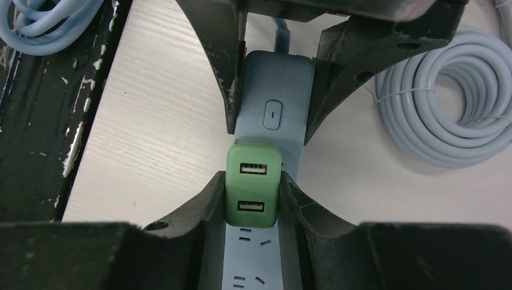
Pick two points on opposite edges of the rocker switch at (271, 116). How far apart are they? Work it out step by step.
Real span ≈ 1.8 cm
Opposite edges: (270, 129), (274, 100)
Apparent span = √((274 − 270)² + (129 − 100)²) = 29 px
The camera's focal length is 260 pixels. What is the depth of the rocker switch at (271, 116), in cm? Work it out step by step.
Depth = focal length × real span / apparent span = 260 × 1.8 / 29 = 16.1 cm
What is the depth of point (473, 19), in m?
0.228
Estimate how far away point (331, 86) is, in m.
0.133
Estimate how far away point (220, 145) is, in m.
0.219
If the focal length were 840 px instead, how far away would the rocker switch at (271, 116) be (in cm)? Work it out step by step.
Depth = focal length × real span / apparent span = 840 × 1.8 / 29 = 52.1 cm
